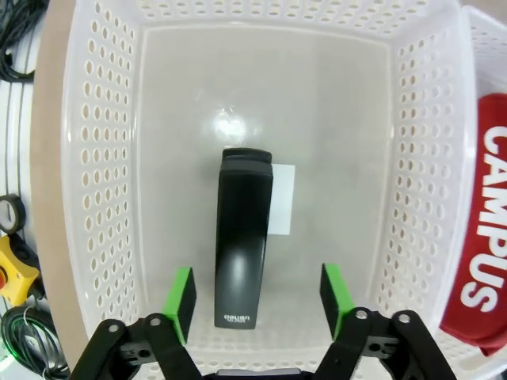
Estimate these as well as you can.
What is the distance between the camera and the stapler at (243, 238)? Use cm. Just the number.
15.4

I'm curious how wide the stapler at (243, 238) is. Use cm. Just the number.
2.7

